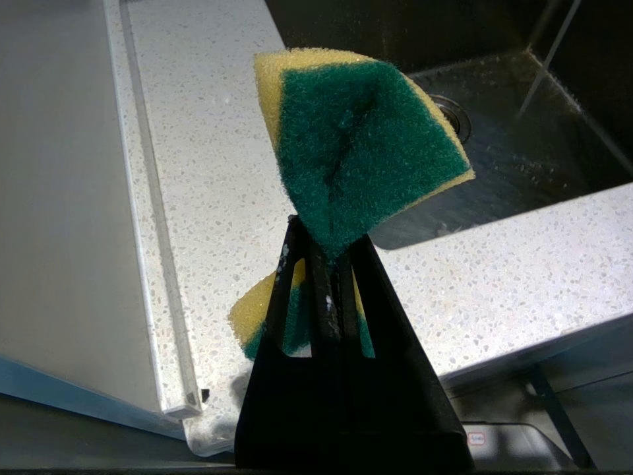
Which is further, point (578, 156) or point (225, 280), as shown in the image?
point (578, 156)

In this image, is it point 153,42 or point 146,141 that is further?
point 153,42

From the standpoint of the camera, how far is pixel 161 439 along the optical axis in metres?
0.258

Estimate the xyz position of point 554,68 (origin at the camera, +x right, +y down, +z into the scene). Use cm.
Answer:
(41.2, -29.3, 77.5)

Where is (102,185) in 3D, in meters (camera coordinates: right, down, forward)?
(-0.132, -0.032, 0.253)

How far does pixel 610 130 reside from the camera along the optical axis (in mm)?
710

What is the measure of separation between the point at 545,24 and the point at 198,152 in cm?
66.8

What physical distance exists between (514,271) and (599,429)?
847mm

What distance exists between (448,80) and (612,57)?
23.2 centimetres

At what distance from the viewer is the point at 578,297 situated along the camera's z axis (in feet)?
1.112

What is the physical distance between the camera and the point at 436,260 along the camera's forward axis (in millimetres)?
348

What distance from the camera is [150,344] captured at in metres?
0.259

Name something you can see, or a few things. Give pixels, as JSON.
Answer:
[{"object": "sponge", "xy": [355, 141]}]

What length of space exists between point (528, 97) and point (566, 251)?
49.2 centimetres

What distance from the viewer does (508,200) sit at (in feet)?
2.142

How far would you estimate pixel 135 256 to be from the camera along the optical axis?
0.943ft

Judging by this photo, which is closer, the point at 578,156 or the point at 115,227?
the point at 115,227

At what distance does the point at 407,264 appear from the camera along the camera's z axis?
34.6 centimetres
